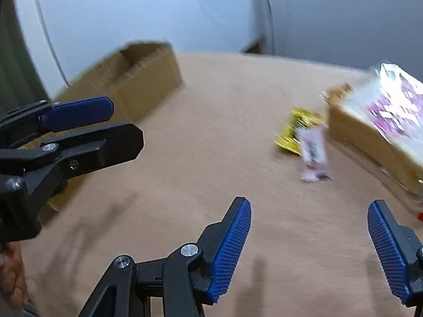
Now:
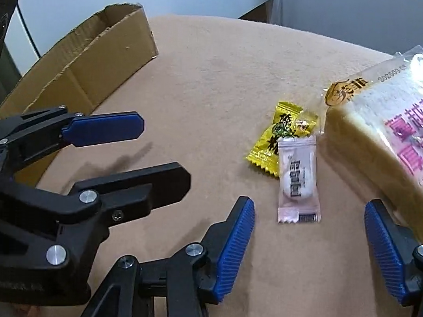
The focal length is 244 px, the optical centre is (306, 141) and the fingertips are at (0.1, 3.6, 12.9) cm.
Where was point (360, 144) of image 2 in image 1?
[350, 125]
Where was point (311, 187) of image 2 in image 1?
[324, 158]
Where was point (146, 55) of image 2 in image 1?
[173, 84]
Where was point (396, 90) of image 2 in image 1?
[371, 89]
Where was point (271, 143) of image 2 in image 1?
[292, 134]
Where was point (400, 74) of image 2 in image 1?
[373, 79]
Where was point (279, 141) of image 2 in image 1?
[298, 132]
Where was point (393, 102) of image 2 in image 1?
[368, 96]
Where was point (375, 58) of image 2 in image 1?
[358, 74]
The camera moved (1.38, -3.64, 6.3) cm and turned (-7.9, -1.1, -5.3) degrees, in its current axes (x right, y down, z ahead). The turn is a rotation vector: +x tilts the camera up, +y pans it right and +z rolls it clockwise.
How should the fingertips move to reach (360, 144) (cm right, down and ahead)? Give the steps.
Same point in image 1: (350, 125)
Lens distortion: small
Corrected for the turn = (350, 125) rotated by (7.9, 1.1, 5.3) degrees = (359, 95)
Parallax in y = 95 - 144 = -49 px
Pixels from centre = 95 - 141 = -46 px
Depth = (focal length · move down - pixels from centre · move ahead) / parallax = (244 · (-3.64) - (-46) · 6.3) / (-49) = (-888.16 - (-289.8)) / (-49) = -598.36 / (-49) = 12.2 cm
Right of the camera = (x - centre x) · depth / focal length = (360 - 306) · 12.2 / 244 = 2.7 cm
Down from the camera = (y - centre y) · depth / focal length = (144 - 141) · 12.2 / 244 = 0.1 cm
Offset = (right, down, depth) - fingertips = (2.7, 0.1, 12.2) - (0.1, 3.6, 12.9) = (2.6, -3.5, -0.7) cm
Between the fingers? no
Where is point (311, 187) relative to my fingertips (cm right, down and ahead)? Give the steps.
Same point in image 1: (324, 158)
Lens distortion: small
Corrected for the turn = (324, 158) rotated by (7.9, 1.1, 5.3) degrees = (329, 126)
Parallax in y = 126 - 187 = -61 px
Pixels from centre = 126 - 141 = -15 px
Depth = (focal length · move down - pixels from centre · move ahead) / parallax = (244 · (-3.64) - (-15) · 6.3) / (-61) = (-888.16 - (-94.5)) / (-61) = -793.66 / (-61) = 13.0 cm
Right of the camera = (x - centre x) · depth / focal length = (311 - 306) · 13.0 / 244 = 0.3 cm
Down from the camera = (y - centre y) · depth / focal length = (187 - 141) · 13.0 / 244 = 2.5 cm
Offset = (right, down, depth) - fingertips = (0.3, 2.5, 13.0) - (0.1, 3.6, 12.9) = (0.2, -1.1, 0.1) cm
Between the fingers? maybe
